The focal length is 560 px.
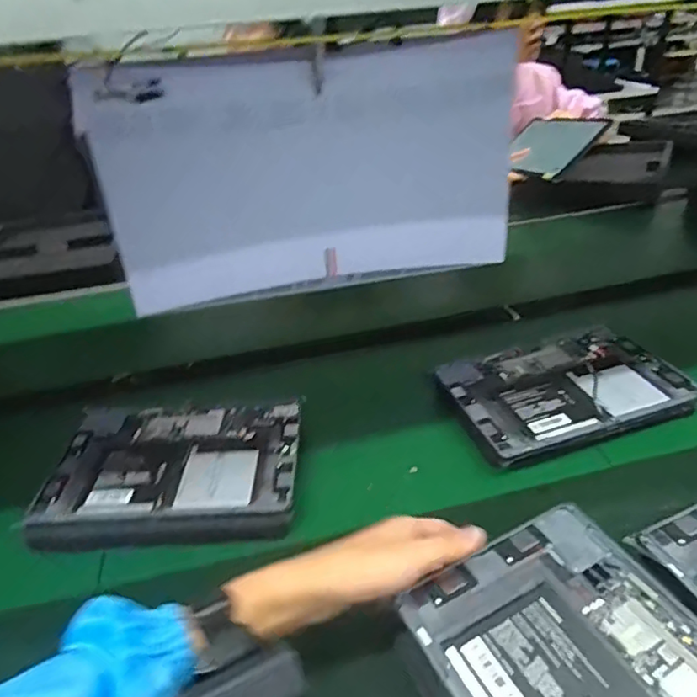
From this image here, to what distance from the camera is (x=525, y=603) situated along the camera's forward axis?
0.388 meters

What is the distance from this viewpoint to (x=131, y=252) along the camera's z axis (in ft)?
2.213

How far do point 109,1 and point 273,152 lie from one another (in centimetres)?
35.5

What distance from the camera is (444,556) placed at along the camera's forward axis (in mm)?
389

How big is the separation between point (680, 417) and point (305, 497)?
0.421 metres

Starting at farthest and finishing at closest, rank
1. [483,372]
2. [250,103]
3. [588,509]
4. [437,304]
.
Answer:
[437,304], [483,372], [250,103], [588,509]

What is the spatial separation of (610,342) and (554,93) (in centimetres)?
109.2

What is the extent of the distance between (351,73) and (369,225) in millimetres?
178

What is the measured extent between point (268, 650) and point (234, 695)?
0.096 ft

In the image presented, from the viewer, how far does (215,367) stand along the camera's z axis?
0.762m

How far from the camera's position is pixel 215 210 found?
26.13 inches

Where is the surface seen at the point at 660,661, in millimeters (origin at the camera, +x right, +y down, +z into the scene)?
(196, 197, 355)

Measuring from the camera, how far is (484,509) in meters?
0.538

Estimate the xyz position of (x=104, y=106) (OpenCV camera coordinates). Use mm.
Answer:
(-249, -247, 577)

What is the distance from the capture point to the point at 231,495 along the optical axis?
0.543 meters

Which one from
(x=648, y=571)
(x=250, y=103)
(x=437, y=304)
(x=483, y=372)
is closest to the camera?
(x=648, y=571)

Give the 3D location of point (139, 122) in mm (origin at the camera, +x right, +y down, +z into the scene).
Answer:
(-215, -233, 581)

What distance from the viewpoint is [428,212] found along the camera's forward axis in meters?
0.736

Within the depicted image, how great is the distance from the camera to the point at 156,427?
635 millimetres

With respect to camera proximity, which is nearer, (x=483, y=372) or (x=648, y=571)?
(x=648, y=571)

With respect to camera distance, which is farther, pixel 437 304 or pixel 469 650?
pixel 437 304

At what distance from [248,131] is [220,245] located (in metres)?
0.144
